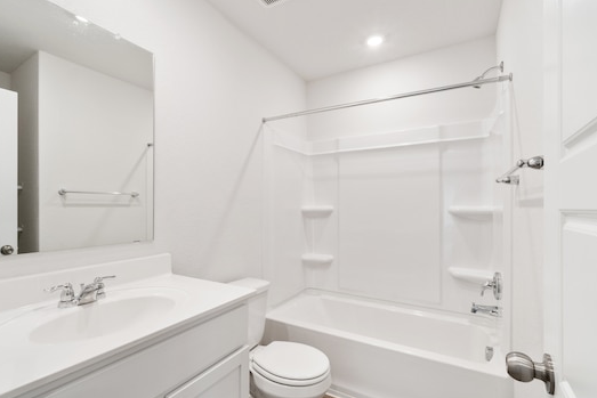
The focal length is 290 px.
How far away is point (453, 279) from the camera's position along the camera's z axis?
7.67 ft

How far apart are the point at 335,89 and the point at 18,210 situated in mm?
2555

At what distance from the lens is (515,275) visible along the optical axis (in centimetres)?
143

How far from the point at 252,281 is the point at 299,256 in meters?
0.90

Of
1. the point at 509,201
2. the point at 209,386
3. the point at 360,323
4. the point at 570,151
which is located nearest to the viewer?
the point at 570,151

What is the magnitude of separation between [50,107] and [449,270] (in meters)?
2.64

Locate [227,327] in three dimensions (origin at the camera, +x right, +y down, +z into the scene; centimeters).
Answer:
(-28, 49, 110)

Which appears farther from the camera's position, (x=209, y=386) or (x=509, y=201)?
(x=509, y=201)

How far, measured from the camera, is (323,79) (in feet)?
9.49

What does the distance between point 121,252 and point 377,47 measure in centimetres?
233

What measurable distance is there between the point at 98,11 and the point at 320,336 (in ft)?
7.04

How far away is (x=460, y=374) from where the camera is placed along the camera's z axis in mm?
1615

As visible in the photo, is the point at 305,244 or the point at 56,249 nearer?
the point at 56,249

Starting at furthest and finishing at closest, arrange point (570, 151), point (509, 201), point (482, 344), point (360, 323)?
point (360, 323)
point (482, 344)
point (509, 201)
point (570, 151)

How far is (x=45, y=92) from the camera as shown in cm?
103

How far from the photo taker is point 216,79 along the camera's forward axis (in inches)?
71.6

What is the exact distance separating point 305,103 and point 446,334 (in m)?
2.34

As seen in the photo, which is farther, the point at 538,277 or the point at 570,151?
the point at 538,277

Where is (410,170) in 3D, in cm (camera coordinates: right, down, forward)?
(92, -24, 251)

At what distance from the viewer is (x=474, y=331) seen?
2.16 metres

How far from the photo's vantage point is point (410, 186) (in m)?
2.50

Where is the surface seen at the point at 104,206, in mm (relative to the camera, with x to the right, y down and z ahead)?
(-859, 35, 1214)

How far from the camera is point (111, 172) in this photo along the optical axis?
1.24 metres
